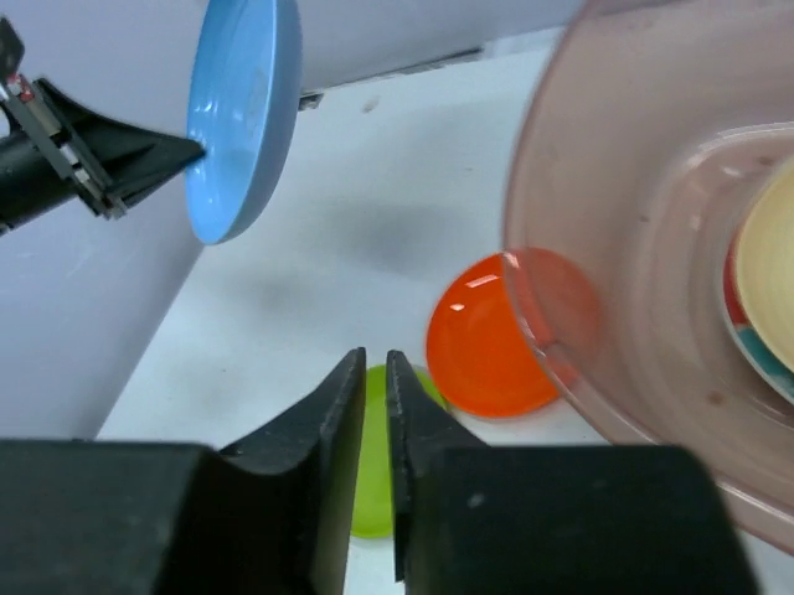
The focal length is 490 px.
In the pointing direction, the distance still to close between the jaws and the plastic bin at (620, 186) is 10 inches.
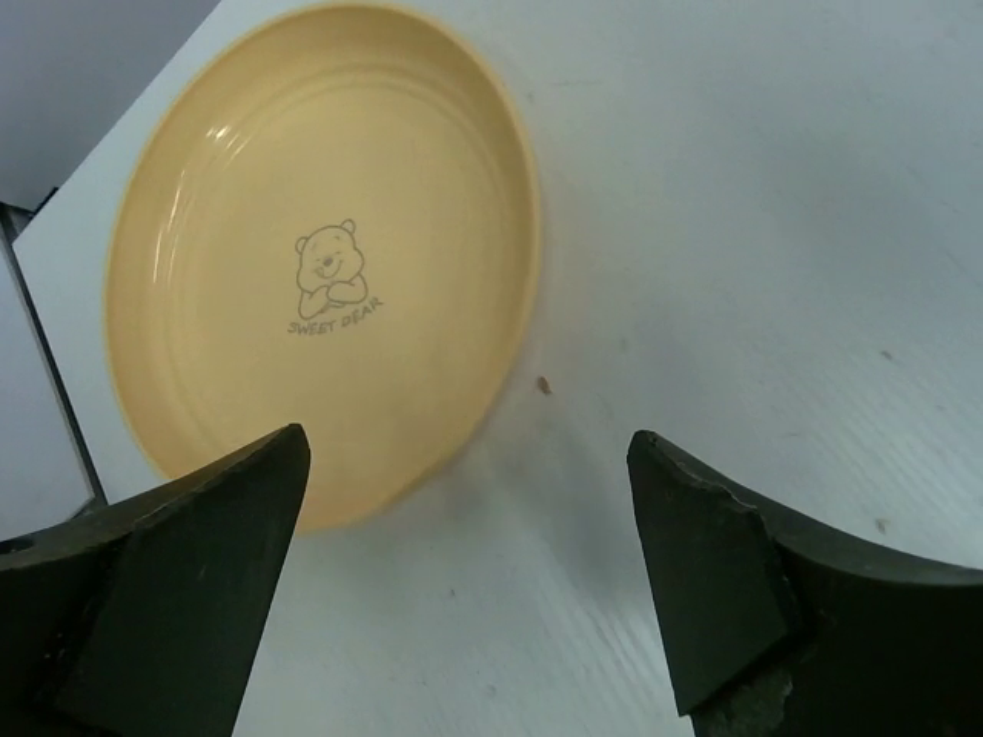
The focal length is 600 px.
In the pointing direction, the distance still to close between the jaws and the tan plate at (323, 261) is 4 inches.
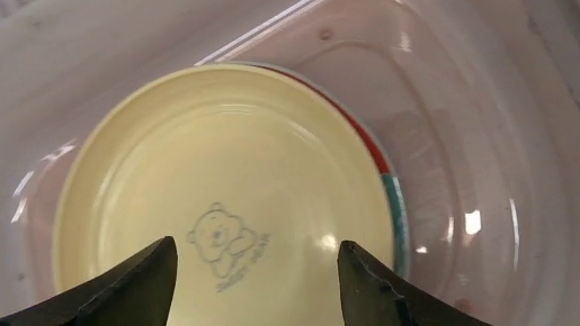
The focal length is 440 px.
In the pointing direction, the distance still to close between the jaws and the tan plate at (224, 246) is 2 inches.
